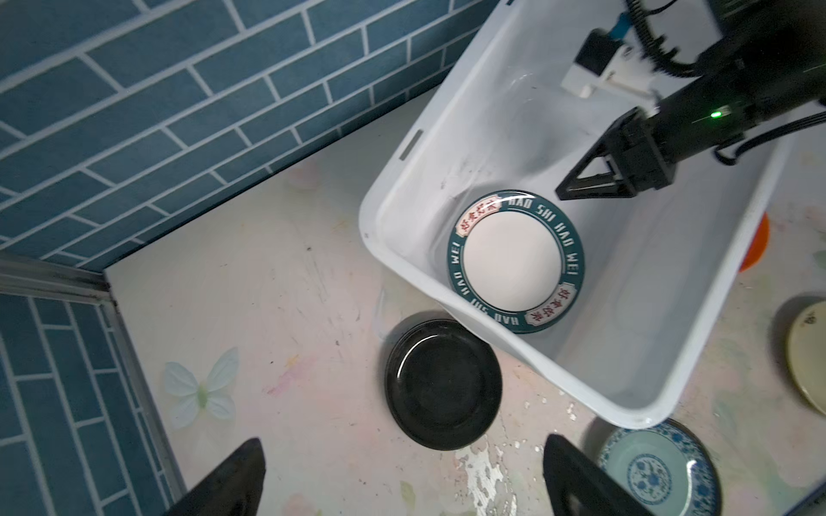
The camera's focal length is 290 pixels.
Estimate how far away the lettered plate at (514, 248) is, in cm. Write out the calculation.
True size: about 17.8 cm
Edges: (458, 219), (576, 295)
Apparent size = sqrt((576 - 458)^2 + (295 - 219)^2) = 140 px
Depth = focal length * true size / apparent size = 290 * 17.8 / 140 = 36.9 cm
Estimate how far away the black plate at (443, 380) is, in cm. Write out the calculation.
True size: about 15.0 cm
Edges: (392, 349), (492, 422)
Apparent size = sqrt((492 - 392)^2 + (422 - 349)^2) = 124 px
Depth = focal length * true size / apparent size = 290 * 15.0 / 124 = 35.1 cm
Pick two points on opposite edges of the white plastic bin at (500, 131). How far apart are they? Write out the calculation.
True size: about 31.5 cm
Edges: (438, 91), (727, 290)
Apparent size = sqrt((727 - 438)^2 + (290 - 91)^2) = 351 px
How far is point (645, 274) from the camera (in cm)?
33.9
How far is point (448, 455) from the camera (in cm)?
37.2
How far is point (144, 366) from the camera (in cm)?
40.3
